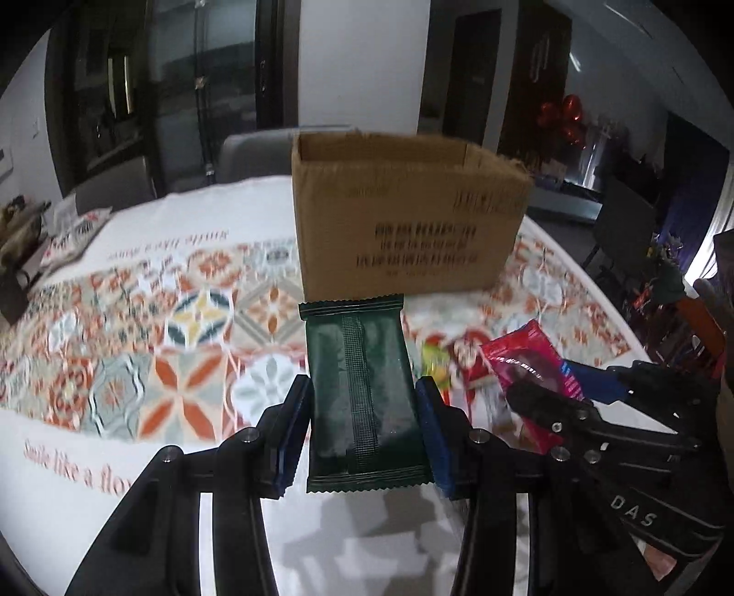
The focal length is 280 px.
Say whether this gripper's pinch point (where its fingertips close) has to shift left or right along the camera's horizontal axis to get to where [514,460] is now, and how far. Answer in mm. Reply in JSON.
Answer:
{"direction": "right", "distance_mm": 46}

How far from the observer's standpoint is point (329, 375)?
0.393ft

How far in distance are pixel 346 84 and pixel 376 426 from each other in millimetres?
1391

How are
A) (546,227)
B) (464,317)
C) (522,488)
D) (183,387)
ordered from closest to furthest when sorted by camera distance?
(522,488)
(183,387)
(464,317)
(546,227)

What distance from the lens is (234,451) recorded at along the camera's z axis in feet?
0.224

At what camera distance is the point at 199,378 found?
224 mm

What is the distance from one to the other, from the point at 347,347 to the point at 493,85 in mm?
2924

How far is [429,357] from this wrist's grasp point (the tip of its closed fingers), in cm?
13.7

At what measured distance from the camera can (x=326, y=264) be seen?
0.256 metres

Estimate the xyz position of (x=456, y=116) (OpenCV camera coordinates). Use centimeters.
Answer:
(108.1, -228.5, 258.1)

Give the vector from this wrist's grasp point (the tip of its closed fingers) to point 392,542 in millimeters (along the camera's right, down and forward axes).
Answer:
(20, 123, 15)

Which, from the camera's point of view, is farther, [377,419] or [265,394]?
[265,394]

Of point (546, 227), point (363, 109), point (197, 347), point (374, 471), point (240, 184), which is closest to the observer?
point (374, 471)

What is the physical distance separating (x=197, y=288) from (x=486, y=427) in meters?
0.349

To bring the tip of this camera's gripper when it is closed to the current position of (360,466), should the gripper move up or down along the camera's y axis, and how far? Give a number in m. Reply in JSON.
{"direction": "down", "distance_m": 0.027}

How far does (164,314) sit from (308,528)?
0.277m

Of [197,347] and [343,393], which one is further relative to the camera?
[197,347]

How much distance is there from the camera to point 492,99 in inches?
72.96

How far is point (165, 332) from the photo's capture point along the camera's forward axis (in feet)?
0.841

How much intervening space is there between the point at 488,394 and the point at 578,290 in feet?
0.925

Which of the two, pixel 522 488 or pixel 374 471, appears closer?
pixel 522 488

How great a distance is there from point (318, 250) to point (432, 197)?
0.109 m

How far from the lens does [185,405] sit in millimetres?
203

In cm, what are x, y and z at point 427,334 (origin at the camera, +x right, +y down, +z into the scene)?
(6.4, 2.3, 27.6)

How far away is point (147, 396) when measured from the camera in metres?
0.202

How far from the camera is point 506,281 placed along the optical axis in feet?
1.137

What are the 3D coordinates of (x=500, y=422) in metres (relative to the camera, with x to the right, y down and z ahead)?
(0.116, 0.094, 0.206)
